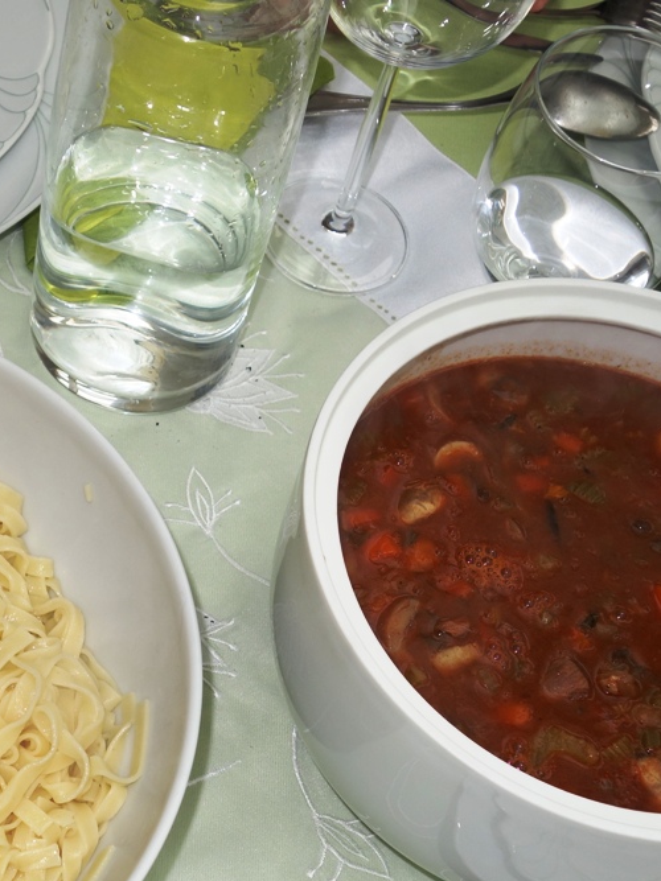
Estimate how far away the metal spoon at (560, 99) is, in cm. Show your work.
Opposite edges: (311, 94), (660, 125)
True size across the view: about 15.5 cm
Size in pixels = sqrt((660 - 311)^2 + (125 - 94)^2) = 350 px
Focal length: about 2090 px
Distance from the camera = focal length * true size / size in pixels = 2090 * 15.5 / 350 = 92.6 cm
